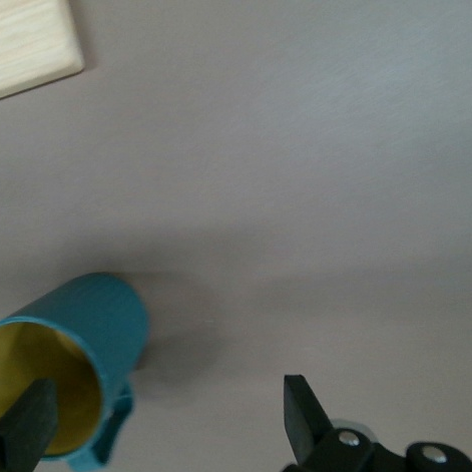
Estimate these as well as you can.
- the cup seen at 80,336 left/right from fingers: left: 0.042 metres
- axial distance tip to the cup seen at 80,336: 0.017 metres
- Vertical TCP aim correction toward the cup seen at 80,336 (wrist cam): up
